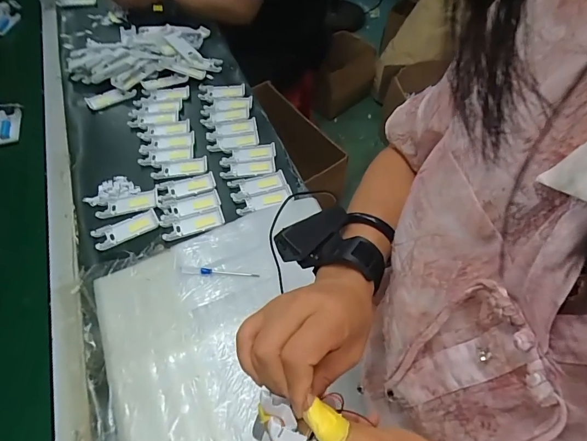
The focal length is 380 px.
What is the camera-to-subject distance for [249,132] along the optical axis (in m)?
0.778

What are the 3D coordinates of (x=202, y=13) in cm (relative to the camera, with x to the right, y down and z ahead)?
(-24.8, -56.5, 103.2)

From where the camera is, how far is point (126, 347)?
518 mm

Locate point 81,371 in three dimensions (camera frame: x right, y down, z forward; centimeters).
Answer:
(-28.4, 20.1, 50.4)

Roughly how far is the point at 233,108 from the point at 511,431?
74.8 centimetres

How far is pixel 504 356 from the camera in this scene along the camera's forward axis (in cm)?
23.2

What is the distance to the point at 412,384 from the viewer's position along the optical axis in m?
0.293

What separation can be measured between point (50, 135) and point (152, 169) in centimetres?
23.6

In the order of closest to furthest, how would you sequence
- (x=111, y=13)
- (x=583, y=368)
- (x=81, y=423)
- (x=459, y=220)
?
(x=583, y=368) < (x=459, y=220) < (x=81, y=423) < (x=111, y=13)

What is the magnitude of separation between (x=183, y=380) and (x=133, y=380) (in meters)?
0.063

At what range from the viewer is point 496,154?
23.7 cm

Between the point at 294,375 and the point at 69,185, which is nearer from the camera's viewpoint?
the point at 294,375

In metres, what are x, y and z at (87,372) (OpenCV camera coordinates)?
(-0.273, 0.202, 0.502)

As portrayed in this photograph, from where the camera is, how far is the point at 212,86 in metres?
0.859

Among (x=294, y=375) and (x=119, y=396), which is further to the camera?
(x=119, y=396)

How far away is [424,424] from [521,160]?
0.200 m

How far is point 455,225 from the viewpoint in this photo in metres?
0.260

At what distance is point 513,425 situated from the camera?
22.5cm

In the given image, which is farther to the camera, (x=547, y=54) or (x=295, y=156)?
(x=295, y=156)

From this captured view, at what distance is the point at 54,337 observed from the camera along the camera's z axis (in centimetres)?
53.6

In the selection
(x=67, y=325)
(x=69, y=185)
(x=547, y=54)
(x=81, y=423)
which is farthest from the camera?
(x=69, y=185)

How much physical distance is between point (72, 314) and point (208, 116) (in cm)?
46.2

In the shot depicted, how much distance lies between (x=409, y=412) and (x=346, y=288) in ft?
0.359
